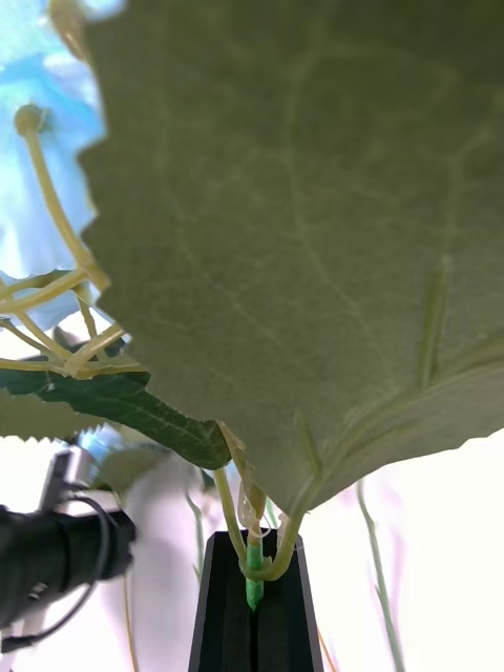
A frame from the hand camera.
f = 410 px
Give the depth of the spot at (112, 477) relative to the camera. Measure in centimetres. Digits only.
50.6

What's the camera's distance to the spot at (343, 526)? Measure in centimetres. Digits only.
38.2

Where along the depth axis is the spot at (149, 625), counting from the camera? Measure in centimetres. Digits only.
44.4

